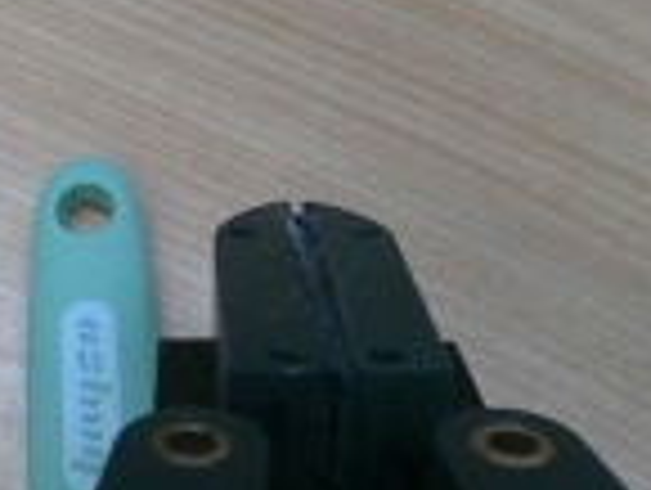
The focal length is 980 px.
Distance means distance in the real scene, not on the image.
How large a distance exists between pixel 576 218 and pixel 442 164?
21mm

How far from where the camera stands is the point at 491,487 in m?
0.068

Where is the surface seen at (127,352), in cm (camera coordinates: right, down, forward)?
(-2.6, 1.4, 12.4)

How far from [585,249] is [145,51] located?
0.072 meters

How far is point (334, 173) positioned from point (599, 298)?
41mm

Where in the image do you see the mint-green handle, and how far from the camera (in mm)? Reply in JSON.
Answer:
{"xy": [83, 361], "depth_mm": 122}

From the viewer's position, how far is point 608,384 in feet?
0.451

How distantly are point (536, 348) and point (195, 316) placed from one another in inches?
1.85

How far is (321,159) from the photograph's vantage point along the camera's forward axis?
145 millimetres

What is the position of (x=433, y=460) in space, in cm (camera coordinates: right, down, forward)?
(0.8, 1.6, 7.3)

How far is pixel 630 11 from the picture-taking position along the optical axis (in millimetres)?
162

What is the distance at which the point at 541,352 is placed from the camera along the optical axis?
0.138 m

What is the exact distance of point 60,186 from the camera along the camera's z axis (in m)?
0.132

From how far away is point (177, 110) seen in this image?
0.146m

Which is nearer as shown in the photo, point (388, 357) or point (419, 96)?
point (388, 357)

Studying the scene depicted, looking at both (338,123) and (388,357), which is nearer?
(388,357)

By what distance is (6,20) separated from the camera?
14.9 cm
